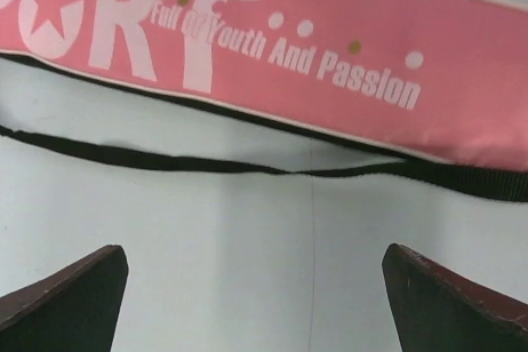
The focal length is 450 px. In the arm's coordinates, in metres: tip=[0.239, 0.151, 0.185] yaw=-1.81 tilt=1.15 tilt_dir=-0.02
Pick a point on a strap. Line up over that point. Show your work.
Strap: pixel (505, 185)
Where the gripper would land: (368, 269)
Error right in the picture ≈ 0.087 m
Error up in the picture ≈ 0.046 m
Picture right, in the arm's axes = (cos(yaw), sin(yaw)) = (cos(-1.81), sin(-1.81)) = (-0.237, -0.972)
Picture up, in the arm's axes = (-sin(yaw), cos(yaw)) = (0.972, -0.237)
Move = error right · picture right + error up · picture up = 0.087 · (-0.237, -0.972) + 0.046 · (0.972, -0.237) = (0.024, -0.095) m
Goal = tip + move = (0.239, 0.151) + (0.024, -0.095) = (0.263, 0.056) m
Distance to move = √(0.024² + (-0.095)²) = 0.098 m
Lined up to begin with (within 0.02 m)? 0.098 ≥ 0.02, so no
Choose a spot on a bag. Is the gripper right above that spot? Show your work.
Bag: pixel (279, 28)
Where the gripper would land: (368, 269)
Error right in the picture ≈ -0.045 m
Error up in the picture ≈ 0.173 m
Picture right, in the arm's axes = (cos(yaw), sin(yaw)) = (cos(-1.81), sin(-1.81)) = (-0.237, -0.972)
Picture up, in the arm's axes = (-sin(yaw), cos(yaw)) = (0.972, -0.237)
Move = error right · picture right + error up · picture up = -0.045 · (-0.237, -0.972) + 0.173 · (0.972, -0.237) = (0.179, 0.003) m
Goal = tip + move = (0.239, 0.151) + (0.179, 0.003) = (0.418, 0.154) m
Distance to move = √(0.179² + 0.003²) = 0.179 m
Lined up (within 0.02 m)? 0.179 ≥ 0.02, so no
